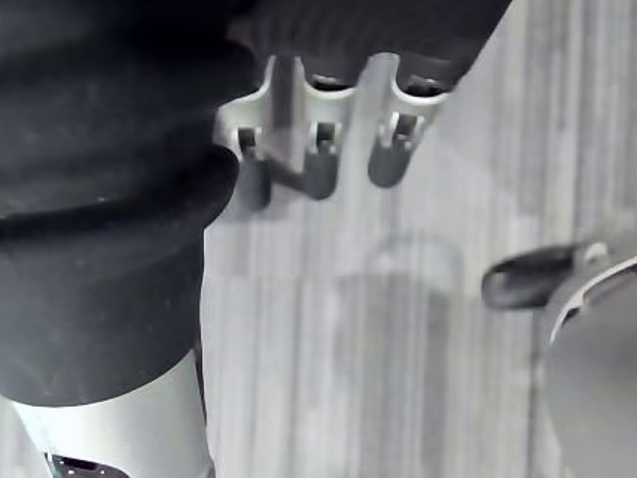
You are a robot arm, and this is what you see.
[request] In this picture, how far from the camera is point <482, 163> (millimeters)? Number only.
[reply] 615
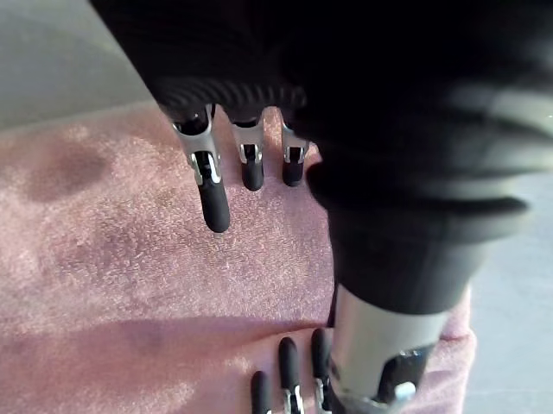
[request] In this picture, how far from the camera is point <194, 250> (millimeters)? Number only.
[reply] 168
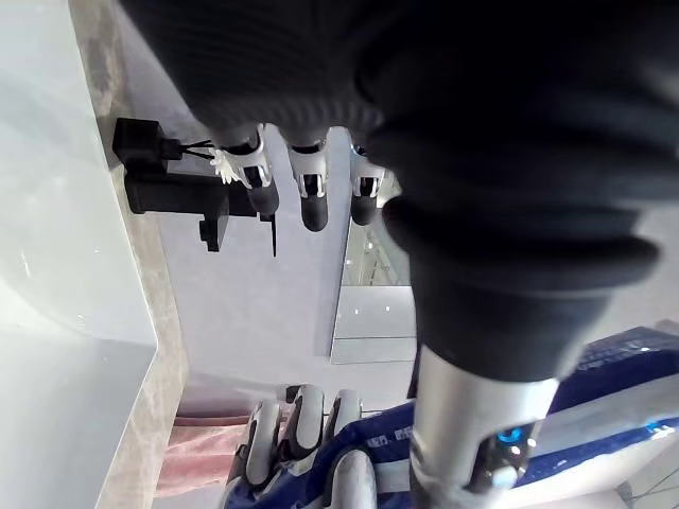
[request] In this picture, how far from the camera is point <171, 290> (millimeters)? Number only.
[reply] 535
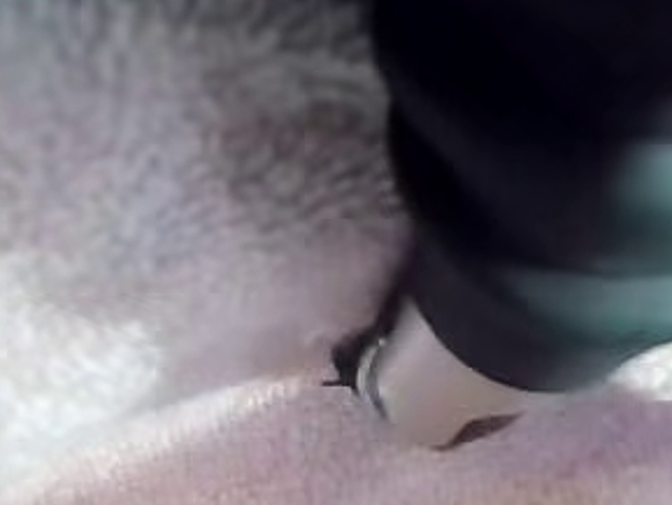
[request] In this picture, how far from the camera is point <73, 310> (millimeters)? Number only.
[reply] 98
